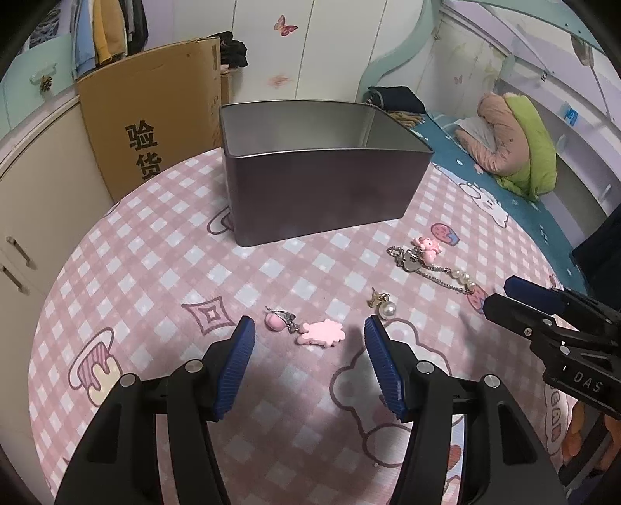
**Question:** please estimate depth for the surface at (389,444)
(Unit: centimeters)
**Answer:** Estimated at 9.6 centimeters.

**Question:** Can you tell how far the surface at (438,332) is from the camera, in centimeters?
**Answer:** Its depth is about 14.0 centimeters.

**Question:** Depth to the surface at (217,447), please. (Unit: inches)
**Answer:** Approximately 3.4 inches.

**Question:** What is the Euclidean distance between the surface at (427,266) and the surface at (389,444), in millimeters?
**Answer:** About 129 millimeters apart.

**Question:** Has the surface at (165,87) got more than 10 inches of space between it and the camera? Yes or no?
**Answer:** yes

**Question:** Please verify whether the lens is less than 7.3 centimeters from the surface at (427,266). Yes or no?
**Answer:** no

